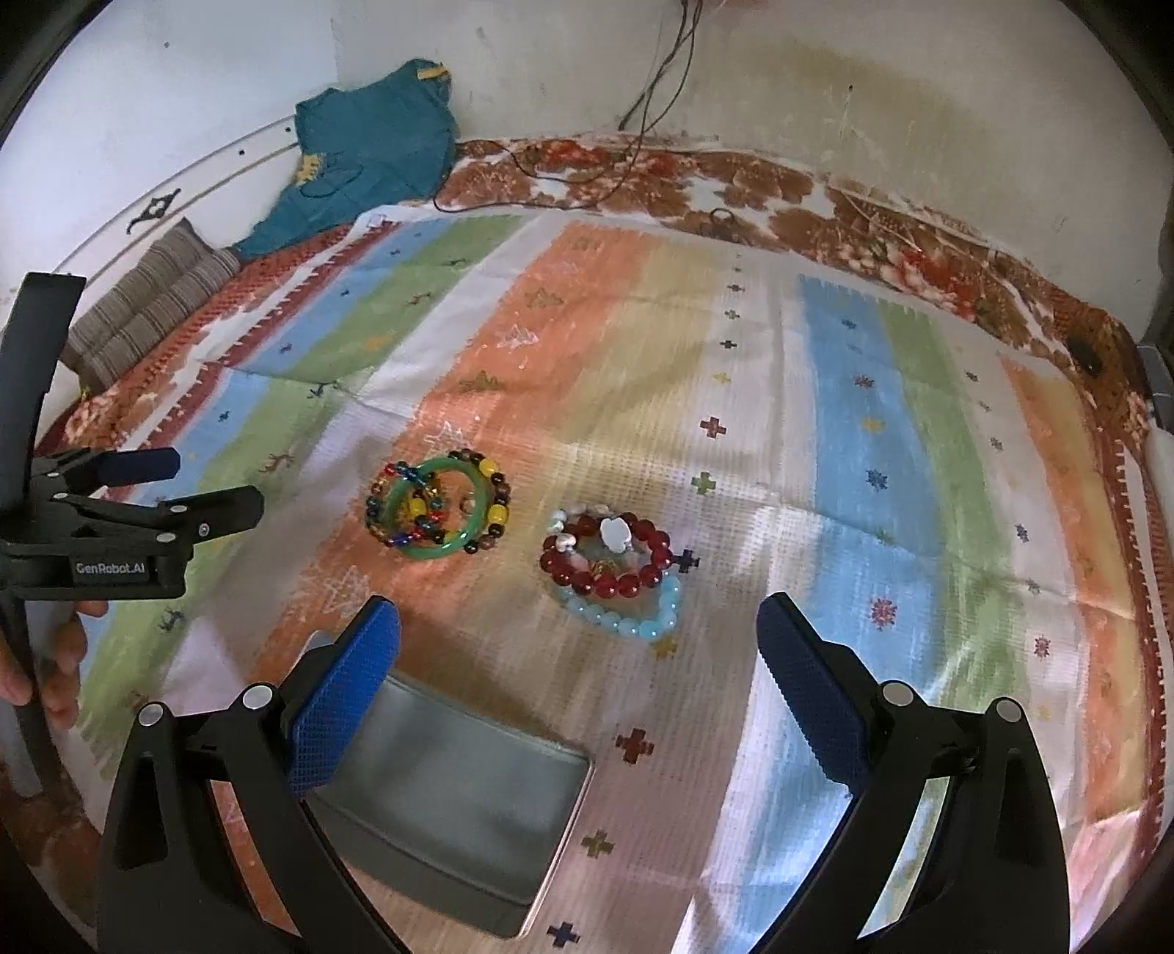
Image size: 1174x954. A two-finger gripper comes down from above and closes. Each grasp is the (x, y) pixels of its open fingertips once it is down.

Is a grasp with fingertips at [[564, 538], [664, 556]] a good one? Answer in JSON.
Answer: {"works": false, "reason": "blocked"}

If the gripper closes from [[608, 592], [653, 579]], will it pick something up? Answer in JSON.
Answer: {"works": false, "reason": "misses"}

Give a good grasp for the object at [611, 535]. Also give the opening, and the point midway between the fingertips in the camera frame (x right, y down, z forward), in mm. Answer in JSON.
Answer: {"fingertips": [[593, 547], [637, 536]], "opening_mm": 28, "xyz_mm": [18, 37, 270]}

